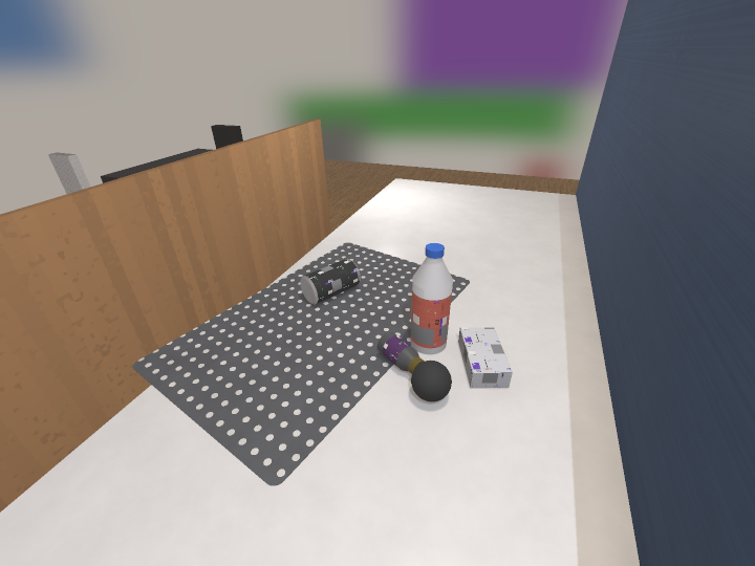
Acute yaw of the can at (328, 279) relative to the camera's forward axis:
50°
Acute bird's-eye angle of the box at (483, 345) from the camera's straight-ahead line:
1°
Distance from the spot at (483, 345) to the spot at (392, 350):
157 mm
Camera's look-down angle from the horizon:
32°
